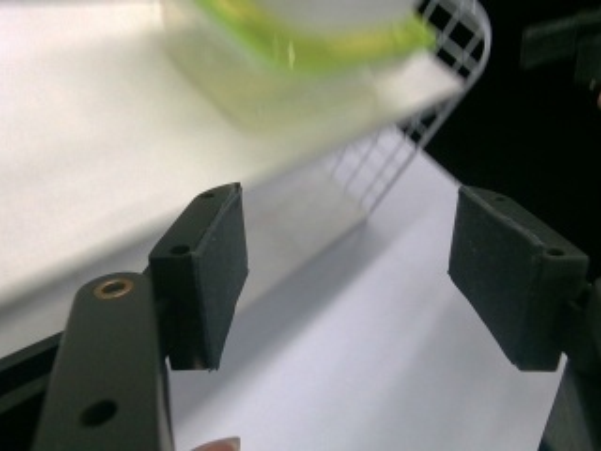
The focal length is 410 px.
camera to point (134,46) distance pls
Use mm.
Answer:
About 221 mm
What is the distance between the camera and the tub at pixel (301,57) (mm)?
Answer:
About 177 mm
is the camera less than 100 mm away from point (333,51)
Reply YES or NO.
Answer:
NO
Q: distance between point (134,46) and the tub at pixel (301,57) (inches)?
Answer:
About 4.0 in
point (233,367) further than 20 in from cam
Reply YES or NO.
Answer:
NO
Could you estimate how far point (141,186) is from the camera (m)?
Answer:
About 0.167 m
